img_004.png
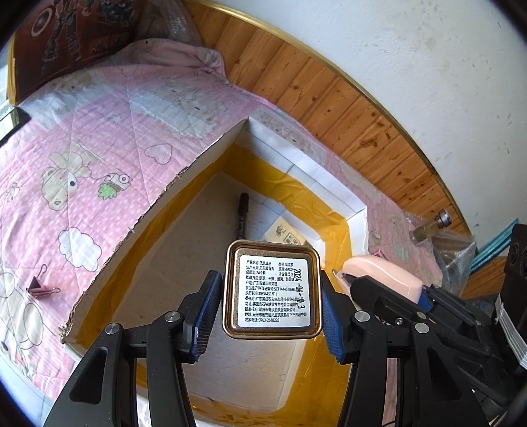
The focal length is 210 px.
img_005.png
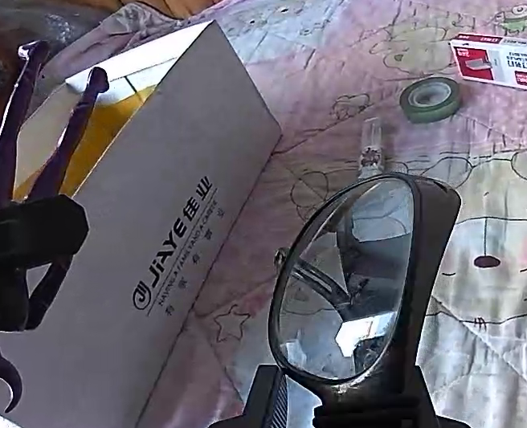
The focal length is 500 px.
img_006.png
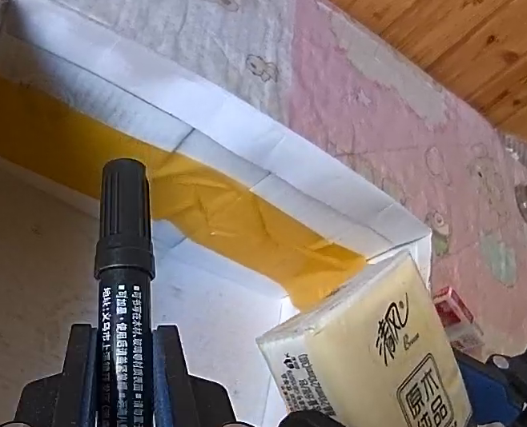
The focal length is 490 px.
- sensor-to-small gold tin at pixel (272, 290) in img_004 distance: 92mm
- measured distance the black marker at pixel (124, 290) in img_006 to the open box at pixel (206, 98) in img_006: 95mm
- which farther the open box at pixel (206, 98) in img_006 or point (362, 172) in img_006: point (362, 172) in img_006
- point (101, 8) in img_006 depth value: 336mm
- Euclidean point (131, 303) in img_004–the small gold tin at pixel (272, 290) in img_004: 182mm
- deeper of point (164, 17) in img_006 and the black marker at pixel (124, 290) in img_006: point (164, 17) in img_006
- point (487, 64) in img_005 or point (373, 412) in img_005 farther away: point (487, 64) in img_005
